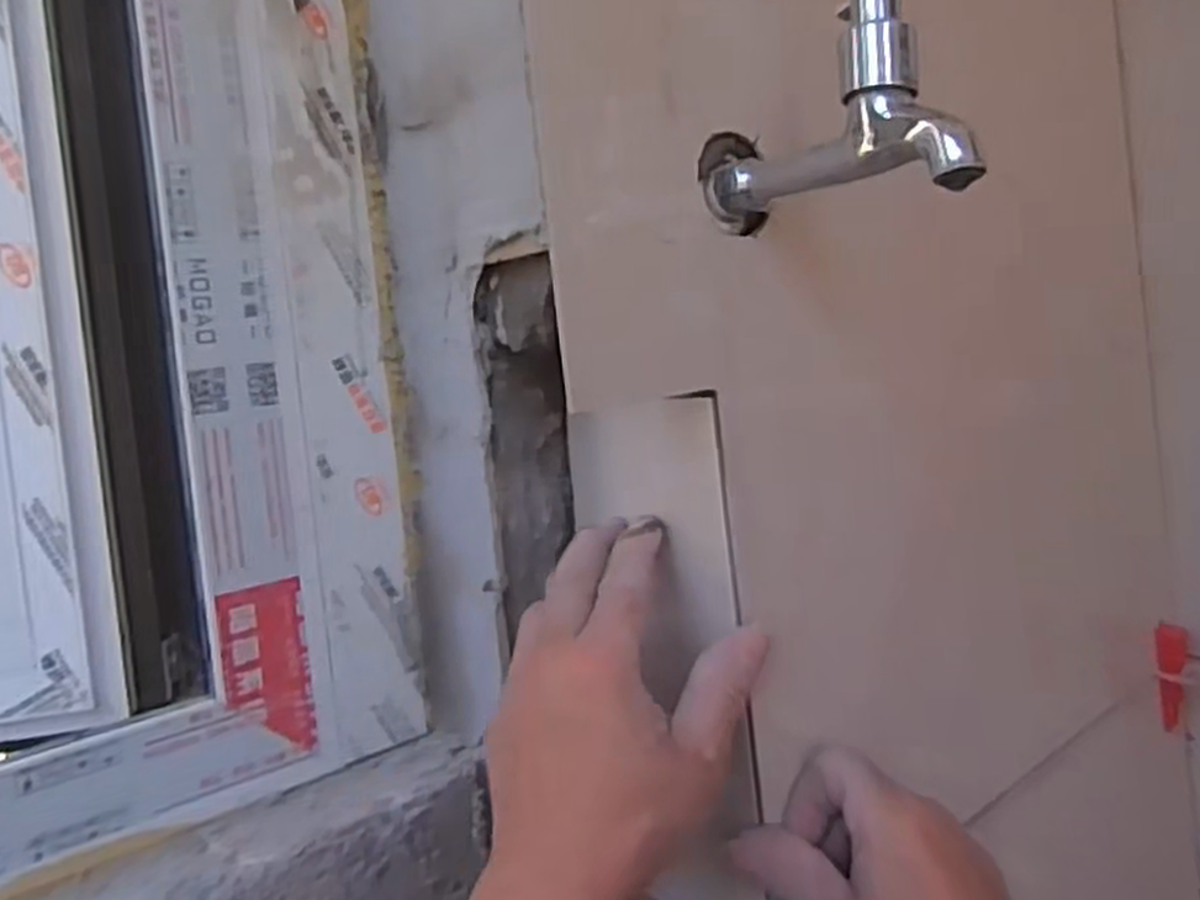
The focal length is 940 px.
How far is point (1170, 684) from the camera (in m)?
0.671
